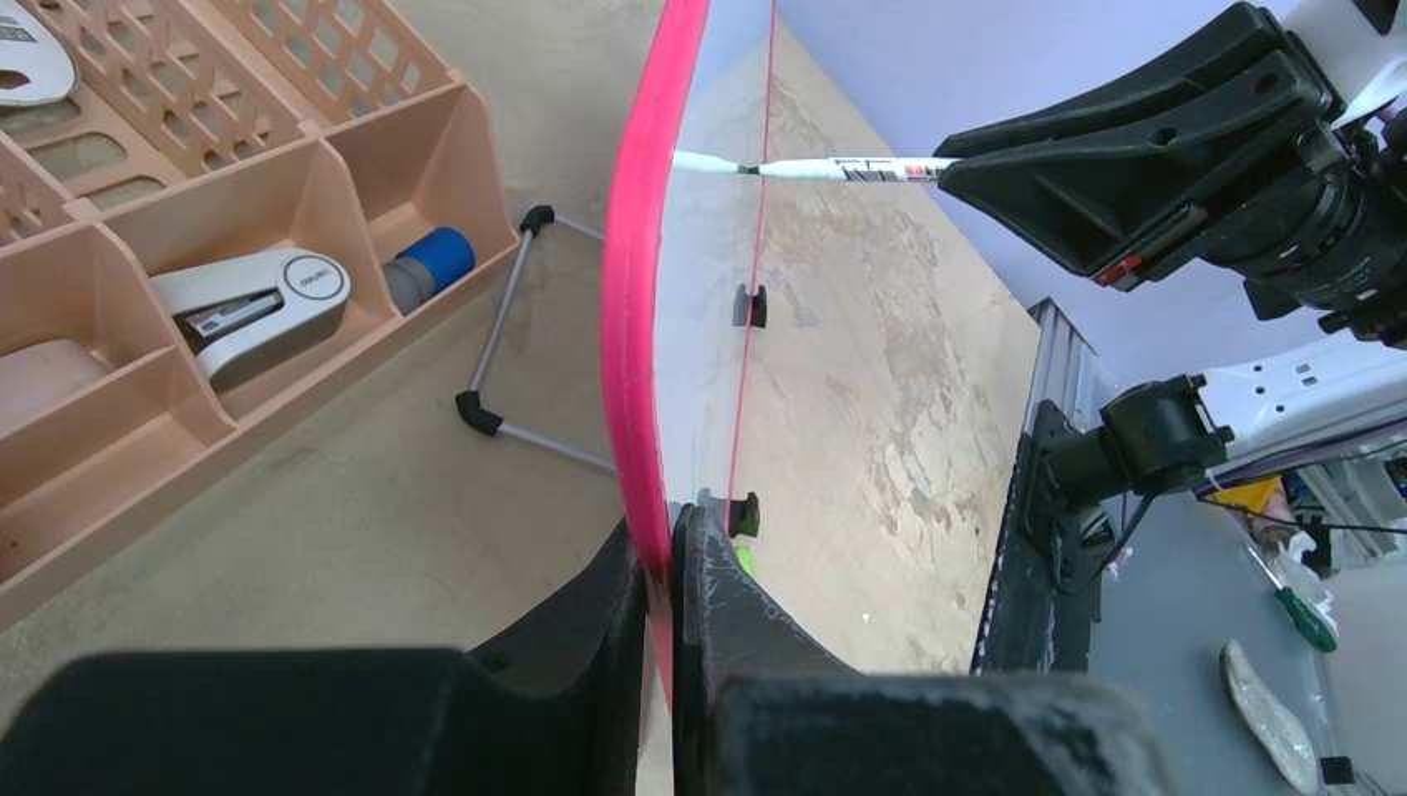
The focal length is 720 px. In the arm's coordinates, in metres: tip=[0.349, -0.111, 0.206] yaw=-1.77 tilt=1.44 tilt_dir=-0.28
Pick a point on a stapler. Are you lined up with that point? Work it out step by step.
Stapler: at (256, 305)
Going straight down, the gripper lands at: (418, 691)
Gap right in the image ~ -0.099 m
Gap up in the image ~ 0.114 m
Image right, in the arm's axes = (cos(yaw), sin(yaw)) = (cos(-1.77), sin(-1.77)) = (-0.198, -0.980)
Image up, in the arm's axes = (-sin(yaw), cos(yaw)) = (0.980, -0.198)
Move = gap right * image right + gap up * image up = -0.099 * (-0.198, -0.980) + 0.114 * (0.980, -0.198) = (0.131, 0.074) m
New position = tip + move = (0.349, -0.111) + (0.131, 0.074) = (0.480, -0.037) m
Distance to move = sqrt(0.131**2 + 0.074**2) = 0.150 m
Lined up (within 0.02 m)? 0.150 >= 0.02, so no
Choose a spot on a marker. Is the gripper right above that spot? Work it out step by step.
Marker: at (851, 169)
Going straight down, the gripper lands at: (418, 691)
Gap right in the image ~ 0.087 m
Gap up in the image ~ 0.188 m
Image right, in the arm's axes = (cos(yaw), sin(yaw)) = (cos(-1.77), sin(-1.77)) = (-0.198, -0.980)
Image up, in the arm's axes = (-sin(yaw), cos(yaw)) = (0.980, -0.198)
Move = gap right * image right + gap up * image up = 0.087 * (-0.198, -0.980) + 0.188 * (0.980, -0.198) = (0.167, -0.122) m
New position = tip + move = (0.349, -0.111) + (0.167, -0.122) = (0.516, -0.233) m
Distance to move = sqrt(0.167**2 + (-0.122)**2) = 0.207 m
Lined up (within 0.02 m)? 0.207 >= 0.02, so no
